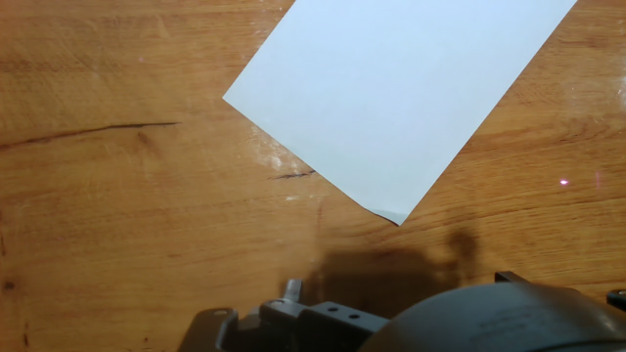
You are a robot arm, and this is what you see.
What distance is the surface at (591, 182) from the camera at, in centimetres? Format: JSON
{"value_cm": 42.4}
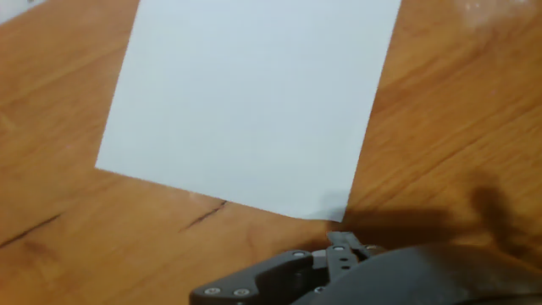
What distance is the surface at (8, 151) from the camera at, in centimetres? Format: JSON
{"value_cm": 32.5}
